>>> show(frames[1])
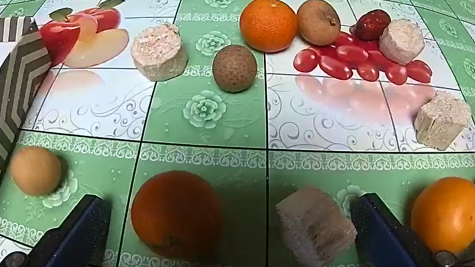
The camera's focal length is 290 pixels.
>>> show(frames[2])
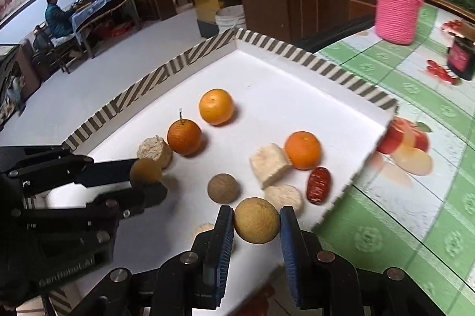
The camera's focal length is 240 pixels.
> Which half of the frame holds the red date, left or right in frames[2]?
Right.
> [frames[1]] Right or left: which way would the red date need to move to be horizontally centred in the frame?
Left.
